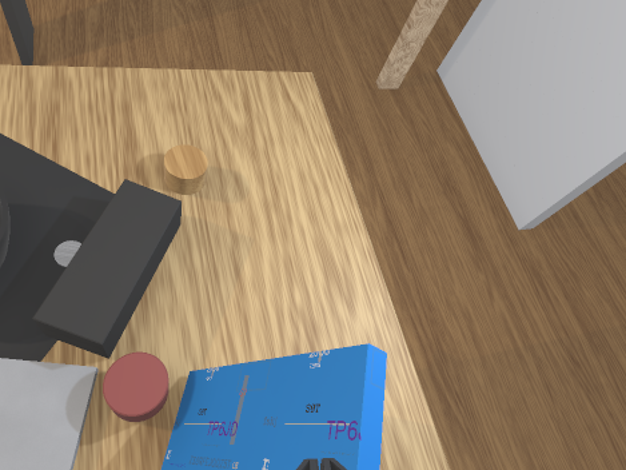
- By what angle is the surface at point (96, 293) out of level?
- Approx. 0°.
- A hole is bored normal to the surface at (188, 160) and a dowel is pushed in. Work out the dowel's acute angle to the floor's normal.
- Approx. 0°.
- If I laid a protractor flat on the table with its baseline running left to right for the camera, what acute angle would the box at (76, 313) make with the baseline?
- Approx. 74°.
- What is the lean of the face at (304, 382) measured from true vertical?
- Approx. 29°.
